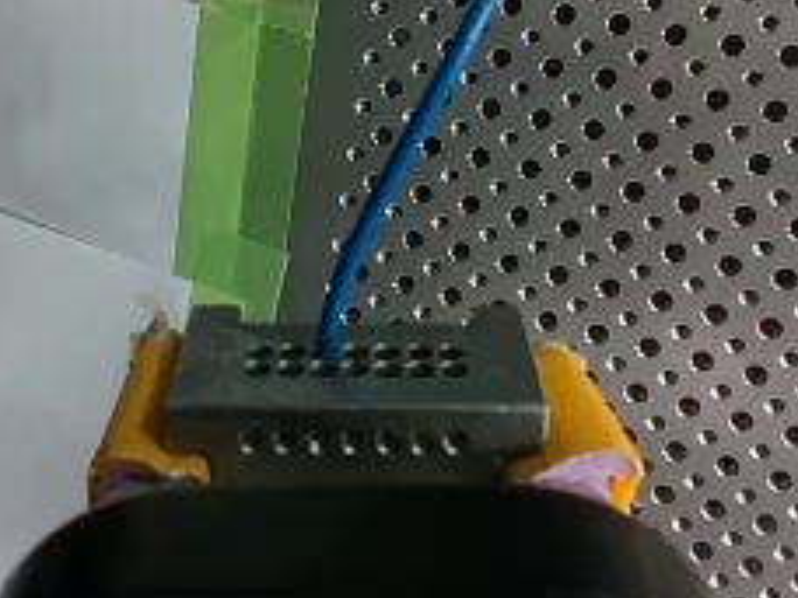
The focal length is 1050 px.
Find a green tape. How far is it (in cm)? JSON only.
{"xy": [236, 40], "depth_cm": 43.2}
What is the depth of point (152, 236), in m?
0.468
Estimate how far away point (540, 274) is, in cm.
42.1
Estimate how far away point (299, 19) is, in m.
0.423
